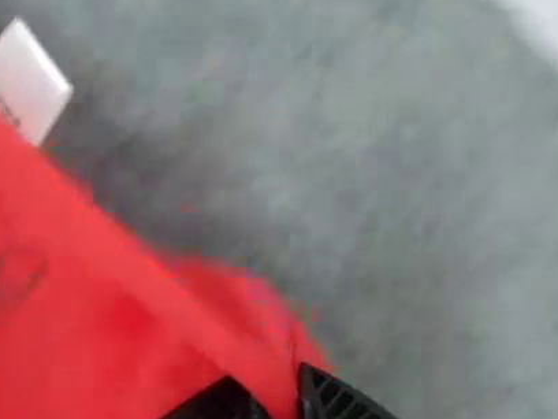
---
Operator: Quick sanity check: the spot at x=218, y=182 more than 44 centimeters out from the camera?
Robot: No
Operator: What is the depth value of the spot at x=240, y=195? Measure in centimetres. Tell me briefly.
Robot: Roughly 20.5 centimeters from the viewpoint.
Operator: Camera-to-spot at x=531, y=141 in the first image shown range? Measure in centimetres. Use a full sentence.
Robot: The camera is 26.6 centimeters from the spot at x=531, y=141 in the first image shown.
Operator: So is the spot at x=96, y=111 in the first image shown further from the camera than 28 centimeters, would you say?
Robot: No
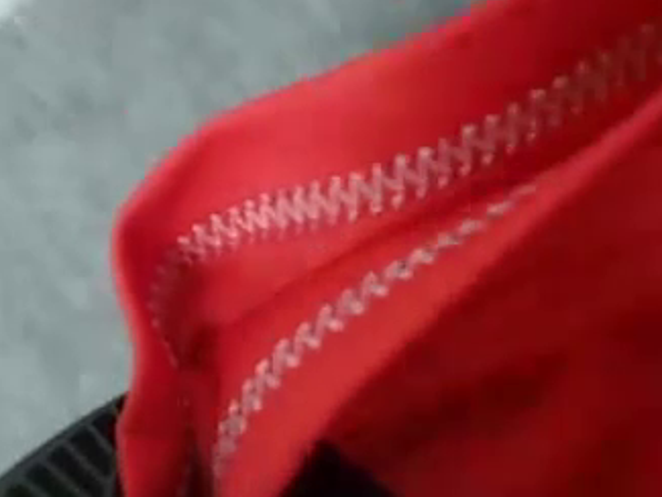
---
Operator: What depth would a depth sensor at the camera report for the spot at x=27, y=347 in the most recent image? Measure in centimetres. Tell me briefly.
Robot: It's about 21.9 centimeters away.
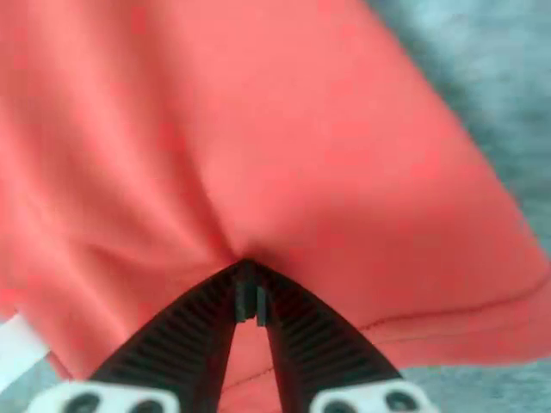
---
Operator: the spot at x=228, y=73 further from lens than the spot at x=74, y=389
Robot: Yes
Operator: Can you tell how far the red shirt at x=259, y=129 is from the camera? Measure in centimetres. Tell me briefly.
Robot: Roughly 10.2 centimeters.
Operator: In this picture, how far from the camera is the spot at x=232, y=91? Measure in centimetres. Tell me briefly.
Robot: Its depth is about 9.8 centimeters.
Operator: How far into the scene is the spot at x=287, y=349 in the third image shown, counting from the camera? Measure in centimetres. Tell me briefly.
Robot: Depth: 9.0 centimeters.
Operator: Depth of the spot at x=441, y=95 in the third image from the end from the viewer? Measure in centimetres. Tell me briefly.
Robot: 24.8 centimeters.
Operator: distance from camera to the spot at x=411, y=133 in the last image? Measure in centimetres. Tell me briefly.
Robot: Roughly 9.1 centimeters.
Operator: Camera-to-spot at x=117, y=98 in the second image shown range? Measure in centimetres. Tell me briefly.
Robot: 22.6 centimeters.
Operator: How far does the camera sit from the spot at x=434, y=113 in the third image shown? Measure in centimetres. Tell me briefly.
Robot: Roughly 8.8 centimeters.
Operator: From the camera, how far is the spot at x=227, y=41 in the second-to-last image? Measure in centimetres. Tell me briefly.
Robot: Somewhere near 21.8 centimeters.
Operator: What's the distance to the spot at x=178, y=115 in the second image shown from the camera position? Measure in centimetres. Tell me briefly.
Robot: That's 21.8 centimeters.
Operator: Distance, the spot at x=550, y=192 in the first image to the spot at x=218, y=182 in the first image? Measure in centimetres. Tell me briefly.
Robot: Somewhere around 15.4 centimeters.
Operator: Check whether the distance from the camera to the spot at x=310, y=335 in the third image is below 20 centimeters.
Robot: Yes
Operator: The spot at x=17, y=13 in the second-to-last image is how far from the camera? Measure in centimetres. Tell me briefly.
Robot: Its depth is about 24.8 centimeters.
